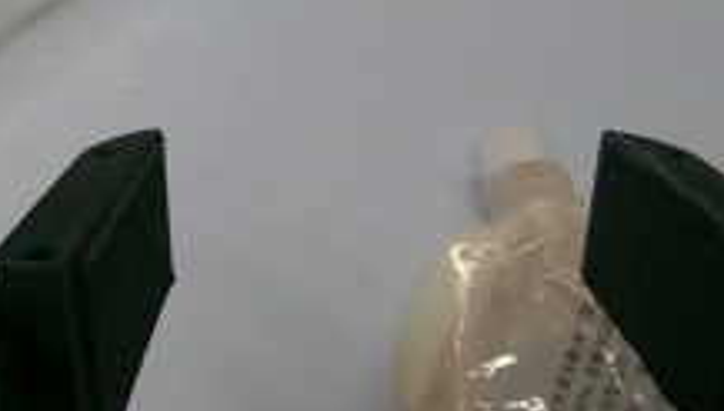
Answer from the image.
(1) Give the 3D distance separating pixel (251, 168) and the pouch at (545, 389). Reply in plain English.
Solution: The real-world distance between pixel (251, 168) and the pouch at (545, 389) is approximately 4.0 in.
(2) Give the 3D distance separating pixel (375, 105) and pixel (288, 382). Reply in plain English.
Solution: The real-world distance between pixel (375, 105) and pixel (288, 382) is approximately 3.6 in.
(3) Give the 3D distance separating pixel (38, 138) and pixel (542, 78). Reply in plain English.
Solution: The real-world distance between pixel (38, 138) and pixel (542, 78) is approximately 6.2 in.
(4) Give the 3D distance separating pixel (215, 155) and pixel (482, 215). Reply in plain English.
Solution: The real-world distance between pixel (215, 155) and pixel (482, 215) is approximately 3.1 in.
(5) How far away from the viewer does the pouch at (545, 389) sit? Reply in plain English.
Solution: The range from the camera to the pouch at (545, 389) is 5.7 in.
(6) From where this photo was taken, how far away is pixel (482, 215)? Reply in plain English.
Solution: Pixel (482, 215) appears at a camera distance of 7.4 in.
(7) Can you tell me which is farther away, pixel (288, 382) or pixel (542, 78)? Reply in plain English.
Solution: Of pixel (288, 382) and pixel (542, 78), the one farther from the camera is pixel (542, 78).
